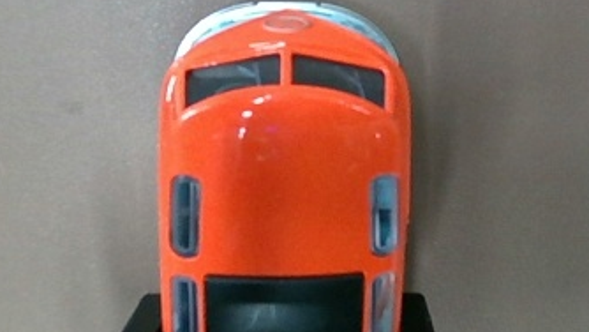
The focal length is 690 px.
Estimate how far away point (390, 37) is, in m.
0.16
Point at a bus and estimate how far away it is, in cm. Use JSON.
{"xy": [286, 96], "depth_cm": 11.7}
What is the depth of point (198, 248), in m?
0.12
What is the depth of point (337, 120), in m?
0.12
